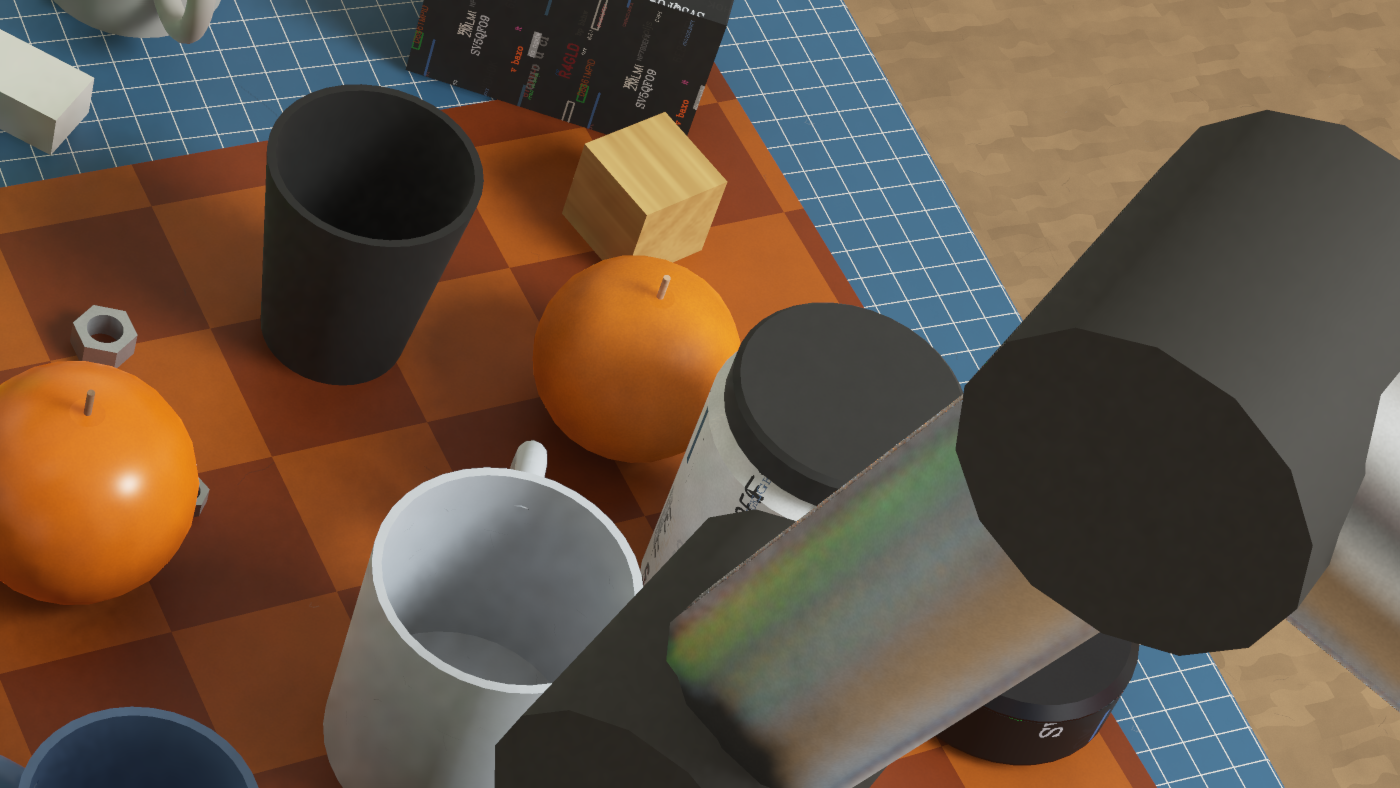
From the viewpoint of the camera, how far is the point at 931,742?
1.15 m

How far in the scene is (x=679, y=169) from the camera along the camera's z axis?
124.0 centimetres

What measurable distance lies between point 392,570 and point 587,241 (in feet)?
0.73

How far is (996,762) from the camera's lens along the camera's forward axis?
1148 mm

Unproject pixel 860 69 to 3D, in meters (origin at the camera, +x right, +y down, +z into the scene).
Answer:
(0.064, -0.130, 1.357)

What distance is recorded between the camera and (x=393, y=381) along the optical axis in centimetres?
119.3

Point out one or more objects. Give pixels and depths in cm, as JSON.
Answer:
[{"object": "cube", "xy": [644, 192], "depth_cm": 122.8}, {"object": "nut", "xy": [103, 325], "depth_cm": 117.0}]

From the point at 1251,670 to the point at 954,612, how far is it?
1.50 m

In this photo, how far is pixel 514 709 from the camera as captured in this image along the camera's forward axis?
1.02 metres

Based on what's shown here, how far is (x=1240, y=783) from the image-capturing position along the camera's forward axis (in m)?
1.18

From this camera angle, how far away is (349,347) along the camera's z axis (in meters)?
1.17

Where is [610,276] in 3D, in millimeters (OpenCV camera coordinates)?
(-31, -40, 1164)

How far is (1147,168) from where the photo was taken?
2519mm

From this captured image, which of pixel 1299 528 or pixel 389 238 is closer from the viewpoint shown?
pixel 1299 528

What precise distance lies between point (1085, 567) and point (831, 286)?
55.8 cm

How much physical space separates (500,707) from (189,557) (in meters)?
0.16

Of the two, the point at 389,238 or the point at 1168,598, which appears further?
the point at 389,238

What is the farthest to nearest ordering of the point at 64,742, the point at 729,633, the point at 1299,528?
1. the point at 64,742
2. the point at 729,633
3. the point at 1299,528
